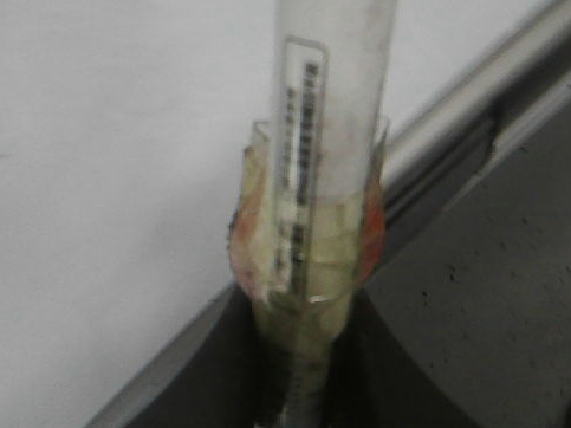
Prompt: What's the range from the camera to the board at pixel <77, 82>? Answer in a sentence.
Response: The depth is 7.0 in.

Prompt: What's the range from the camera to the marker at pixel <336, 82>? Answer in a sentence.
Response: The depth is 2.7 in.

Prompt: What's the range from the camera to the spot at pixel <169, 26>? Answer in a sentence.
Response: The depth is 7.1 in.

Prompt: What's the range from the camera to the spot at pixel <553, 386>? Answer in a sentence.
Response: The depth is 38.0 in.

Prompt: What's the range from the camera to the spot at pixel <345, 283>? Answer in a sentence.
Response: The depth is 3.5 in.

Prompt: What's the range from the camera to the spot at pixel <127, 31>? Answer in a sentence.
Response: The depth is 6.9 in.

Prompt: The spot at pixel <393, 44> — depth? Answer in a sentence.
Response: That's 8.3 in.

